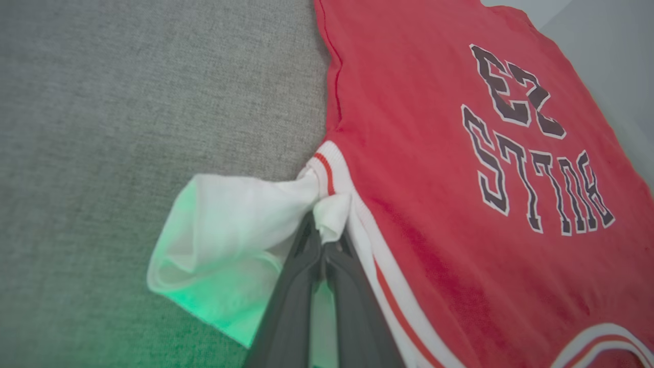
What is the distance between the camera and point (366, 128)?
0.124 m
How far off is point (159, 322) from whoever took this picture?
0.085 m
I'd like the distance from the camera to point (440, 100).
0.155 m
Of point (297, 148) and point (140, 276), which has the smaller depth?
point (140, 276)
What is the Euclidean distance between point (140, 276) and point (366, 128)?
0.111 m
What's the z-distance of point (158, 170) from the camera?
0.099 m
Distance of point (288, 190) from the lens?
0.098 m
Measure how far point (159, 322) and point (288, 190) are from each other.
0.064 m
